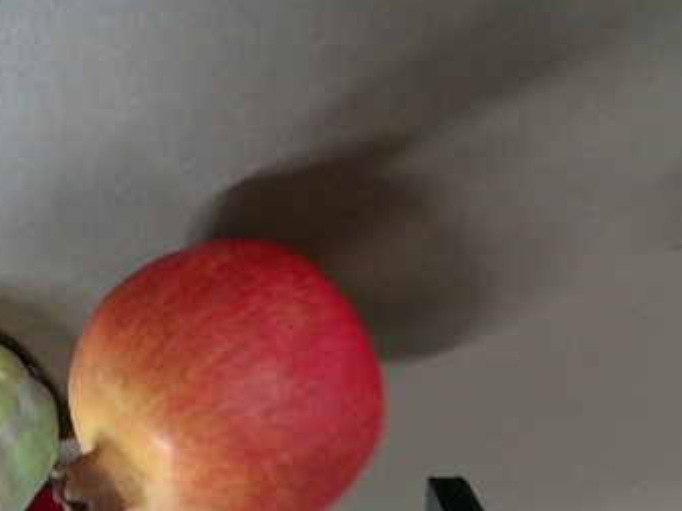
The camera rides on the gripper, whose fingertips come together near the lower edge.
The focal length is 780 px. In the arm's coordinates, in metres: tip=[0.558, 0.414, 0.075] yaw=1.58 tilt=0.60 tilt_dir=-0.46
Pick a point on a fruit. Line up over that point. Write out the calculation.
Fruit: at (229, 396)
Where the gripper would land: (206, 470)
Error right in the picture ~ 0.001 m
Error up in the picture ~ 0.011 m
Picture right, in the arm's axes = (cos(yaw), sin(yaw)) = (cos(1.58), sin(1.58)) = (-0.009, 1.000)
Picture up, in the arm's axes = (-sin(yaw), cos(yaw)) = (-1.000, -0.009)
Move = error right * picture right + error up * picture up = 0.001 * (-0.009, 1.000) + 0.011 * (-1.000, -0.009) = (-0.011, 0.001) m
New position = tip + move = (0.558, 0.414) + (-0.011, 0.001) = (0.547, 0.415) m
Distance to move = sqrt((-0.011)**2 + 0.001**2) = 0.011 m
Lined up already (within 0.02 m)? 0.011 < 0.02, so yes
